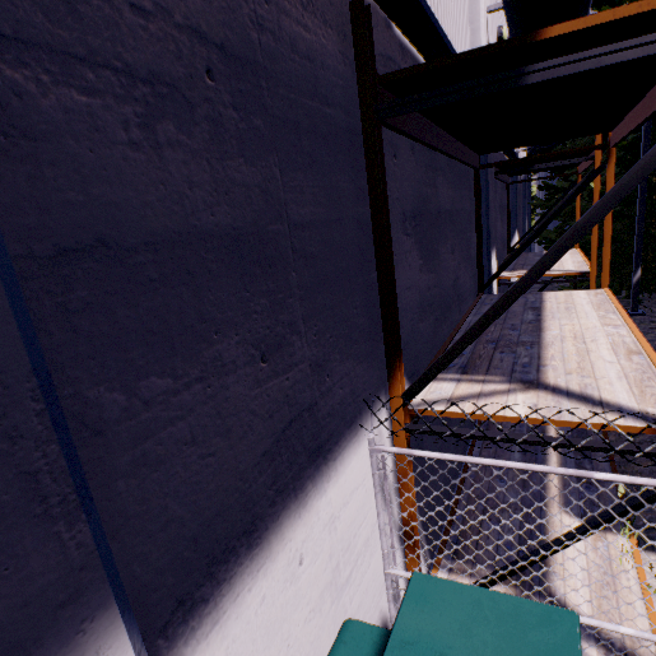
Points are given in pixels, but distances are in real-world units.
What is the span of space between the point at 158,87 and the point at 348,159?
1.35 meters

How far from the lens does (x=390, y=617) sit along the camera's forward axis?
120 inches

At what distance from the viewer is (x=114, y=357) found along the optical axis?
115 cm

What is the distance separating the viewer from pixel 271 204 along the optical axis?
5.87 feet

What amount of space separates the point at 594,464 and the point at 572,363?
2.67 m

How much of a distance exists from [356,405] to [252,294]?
116 centimetres

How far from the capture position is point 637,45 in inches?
72.7

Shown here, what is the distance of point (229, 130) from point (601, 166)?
5979mm

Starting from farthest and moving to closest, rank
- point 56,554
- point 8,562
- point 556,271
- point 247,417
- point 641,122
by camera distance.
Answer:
point 556,271
point 641,122
point 247,417
point 56,554
point 8,562

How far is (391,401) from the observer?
9.61 feet

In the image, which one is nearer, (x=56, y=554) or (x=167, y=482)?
(x=56, y=554)

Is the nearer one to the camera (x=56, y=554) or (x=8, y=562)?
(x=8, y=562)

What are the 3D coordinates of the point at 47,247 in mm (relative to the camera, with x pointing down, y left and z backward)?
(-186, 654, -1018)

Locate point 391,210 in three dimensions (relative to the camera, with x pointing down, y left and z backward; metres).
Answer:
(-0.89, -0.50, -3.12)

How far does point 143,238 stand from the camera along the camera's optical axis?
124 cm

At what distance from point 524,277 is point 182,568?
218 centimetres

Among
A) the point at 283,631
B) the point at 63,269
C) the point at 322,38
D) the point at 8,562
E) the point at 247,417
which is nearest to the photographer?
the point at 8,562

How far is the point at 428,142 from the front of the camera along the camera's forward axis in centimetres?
357

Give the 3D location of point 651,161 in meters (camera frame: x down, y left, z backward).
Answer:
(-0.83, -1.62, -1.96)

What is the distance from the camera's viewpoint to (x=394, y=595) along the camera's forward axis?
10.3 feet

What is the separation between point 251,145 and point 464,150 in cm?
426

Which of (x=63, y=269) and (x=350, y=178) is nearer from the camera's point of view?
(x=63, y=269)

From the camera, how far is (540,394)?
2904mm
